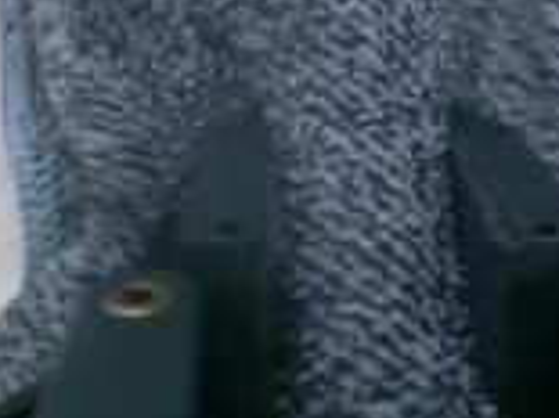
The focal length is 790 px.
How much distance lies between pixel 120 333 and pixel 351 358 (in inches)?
0.86

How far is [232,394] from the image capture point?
70mm

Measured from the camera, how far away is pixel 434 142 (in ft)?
0.27

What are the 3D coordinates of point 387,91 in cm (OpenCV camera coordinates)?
(1.2, -1.3, 8.3)

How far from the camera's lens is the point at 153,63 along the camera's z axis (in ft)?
0.29

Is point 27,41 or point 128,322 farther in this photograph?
point 27,41

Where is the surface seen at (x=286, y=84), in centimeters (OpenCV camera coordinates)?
(0.1, -1.3, 8.3)

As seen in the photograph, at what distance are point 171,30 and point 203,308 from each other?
0.04m

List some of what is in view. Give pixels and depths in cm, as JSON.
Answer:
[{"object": "grey cloth", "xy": [329, 1], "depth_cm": 8.5}]

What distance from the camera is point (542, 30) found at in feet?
0.30

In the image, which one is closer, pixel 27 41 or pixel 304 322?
pixel 304 322

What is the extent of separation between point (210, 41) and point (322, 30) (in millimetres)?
13

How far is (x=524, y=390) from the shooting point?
71mm

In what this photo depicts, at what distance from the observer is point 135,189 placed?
88 mm

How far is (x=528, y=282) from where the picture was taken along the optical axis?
0.07 meters

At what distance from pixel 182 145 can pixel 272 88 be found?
1.3 cm

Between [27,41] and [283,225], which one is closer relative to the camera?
[283,225]

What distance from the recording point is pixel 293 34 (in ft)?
0.28
